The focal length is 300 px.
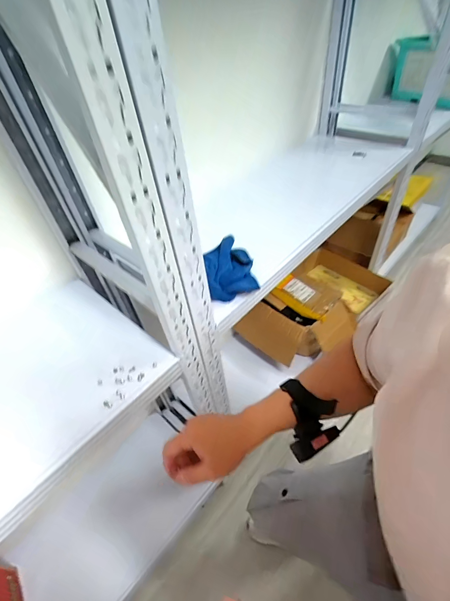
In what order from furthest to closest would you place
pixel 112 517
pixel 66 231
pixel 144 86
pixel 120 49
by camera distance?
pixel 112 517 > pixel 66 231 > pixel 144 86 > pixel 120 49

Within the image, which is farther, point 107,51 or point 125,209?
point 125,209

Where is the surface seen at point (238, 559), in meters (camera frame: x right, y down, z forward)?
(0.053, 0.981, 1.136)

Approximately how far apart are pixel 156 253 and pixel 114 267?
250mm

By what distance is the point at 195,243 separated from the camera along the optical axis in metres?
0.472

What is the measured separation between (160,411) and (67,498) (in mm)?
453

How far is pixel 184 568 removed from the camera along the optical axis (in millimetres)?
1094

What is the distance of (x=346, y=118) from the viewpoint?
1.376m

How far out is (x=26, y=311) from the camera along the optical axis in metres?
0.753

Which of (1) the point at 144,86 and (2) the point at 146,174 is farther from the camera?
(2) the point at 146,174

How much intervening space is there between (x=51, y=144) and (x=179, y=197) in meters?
0.380

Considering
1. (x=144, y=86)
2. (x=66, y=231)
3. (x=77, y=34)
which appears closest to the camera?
(x=77, y=34)

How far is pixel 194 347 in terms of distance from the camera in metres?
0.604

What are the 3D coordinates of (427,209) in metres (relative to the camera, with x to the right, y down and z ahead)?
(1.493, -0.673, 2.217)

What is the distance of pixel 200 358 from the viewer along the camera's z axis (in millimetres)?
629

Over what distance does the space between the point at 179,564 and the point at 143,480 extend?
31.5 cm

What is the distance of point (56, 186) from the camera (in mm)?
650

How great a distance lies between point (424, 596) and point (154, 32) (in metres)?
0.572

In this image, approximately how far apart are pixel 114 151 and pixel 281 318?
108.4 centimetres

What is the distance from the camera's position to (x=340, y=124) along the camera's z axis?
142.5 centimetres

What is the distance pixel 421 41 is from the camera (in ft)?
4.226

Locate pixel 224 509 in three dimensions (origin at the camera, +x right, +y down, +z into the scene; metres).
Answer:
(-0.001, 0.846, 1.216)

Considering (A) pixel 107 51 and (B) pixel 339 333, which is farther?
(B) pixel 339 333
